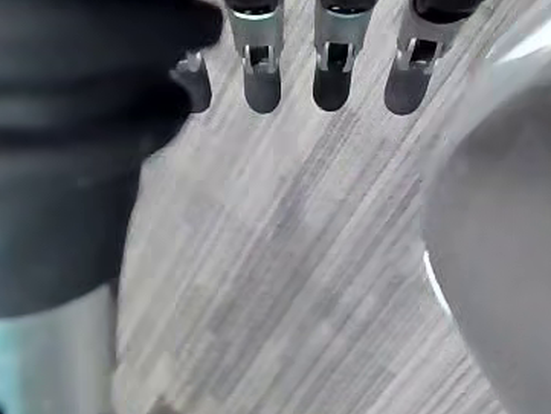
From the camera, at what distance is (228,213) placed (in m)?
0.717

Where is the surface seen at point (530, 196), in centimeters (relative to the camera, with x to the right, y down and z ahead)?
(6.9, -0.3, 12.7)

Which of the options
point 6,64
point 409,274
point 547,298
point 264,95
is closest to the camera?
point 6,64

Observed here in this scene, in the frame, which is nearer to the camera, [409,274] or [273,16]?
[273,16]

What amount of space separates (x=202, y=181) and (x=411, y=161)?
31.9 centimetres

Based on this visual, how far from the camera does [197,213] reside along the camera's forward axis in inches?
29.12

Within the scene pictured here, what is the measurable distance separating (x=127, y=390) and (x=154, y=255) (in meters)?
0.276

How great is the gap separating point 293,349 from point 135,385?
339 mm

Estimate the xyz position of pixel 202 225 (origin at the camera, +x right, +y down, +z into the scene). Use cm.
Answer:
(-11.8, 3.0, 74.0)

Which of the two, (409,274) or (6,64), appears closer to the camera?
(6,64)

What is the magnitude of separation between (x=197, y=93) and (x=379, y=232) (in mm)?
496

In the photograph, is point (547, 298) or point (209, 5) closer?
point (209, 5)

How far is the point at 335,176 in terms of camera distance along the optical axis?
2.100ft

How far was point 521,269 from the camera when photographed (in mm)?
128

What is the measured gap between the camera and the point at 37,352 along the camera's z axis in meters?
0.064

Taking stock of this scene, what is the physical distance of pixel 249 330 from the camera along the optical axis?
2.411ft

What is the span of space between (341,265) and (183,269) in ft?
0.886

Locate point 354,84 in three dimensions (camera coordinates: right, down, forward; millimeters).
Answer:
(104, -161, 609)

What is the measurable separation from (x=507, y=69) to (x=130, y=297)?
2.483ft

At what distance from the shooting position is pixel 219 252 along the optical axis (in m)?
0.734

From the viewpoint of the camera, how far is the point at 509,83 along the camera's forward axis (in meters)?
0.171

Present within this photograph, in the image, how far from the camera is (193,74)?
152 millimetres

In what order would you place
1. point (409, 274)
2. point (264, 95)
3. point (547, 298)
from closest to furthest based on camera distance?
point (547, 298)
point (264, 95)
point (409, 274)
